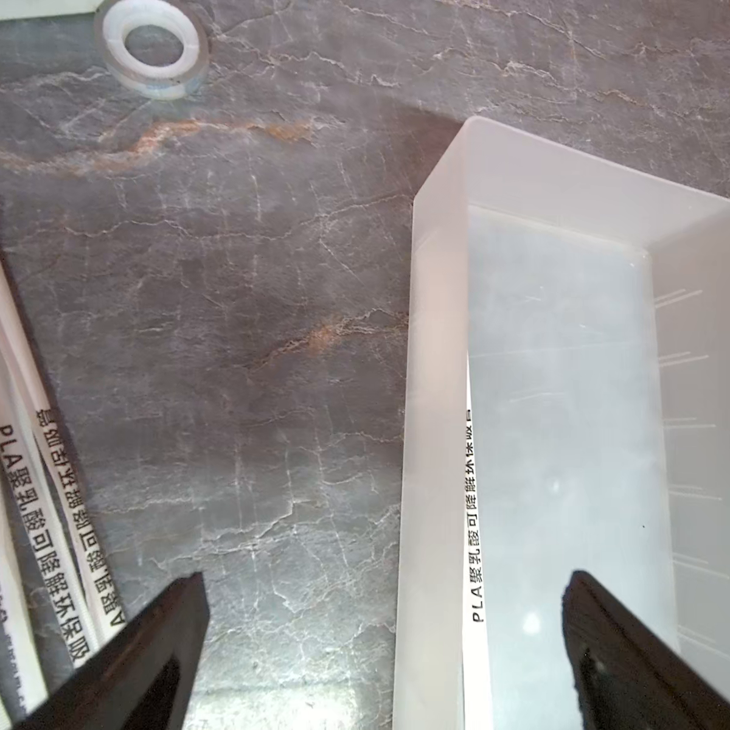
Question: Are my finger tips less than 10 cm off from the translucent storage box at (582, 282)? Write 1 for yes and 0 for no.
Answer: 0

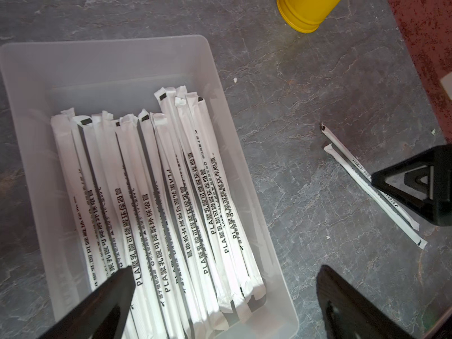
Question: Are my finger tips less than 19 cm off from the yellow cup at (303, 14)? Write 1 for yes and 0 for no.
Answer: 0

